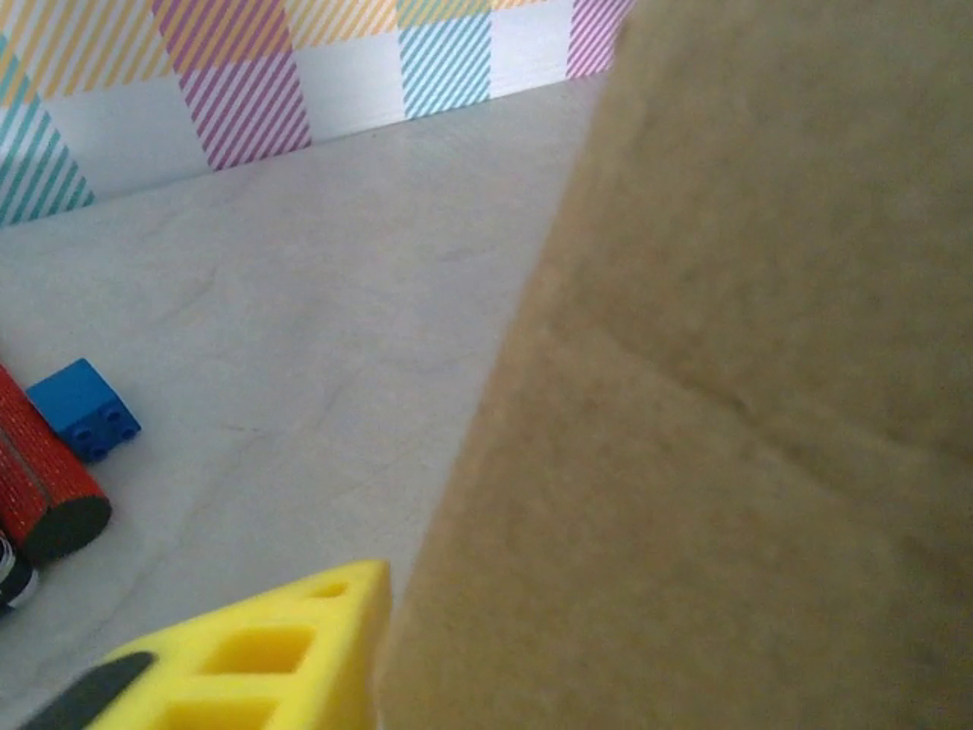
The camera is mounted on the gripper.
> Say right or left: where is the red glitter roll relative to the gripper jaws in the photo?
Left.
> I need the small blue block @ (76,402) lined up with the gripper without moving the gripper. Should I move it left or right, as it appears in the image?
Right.
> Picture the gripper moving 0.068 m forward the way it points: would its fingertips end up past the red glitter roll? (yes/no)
No.
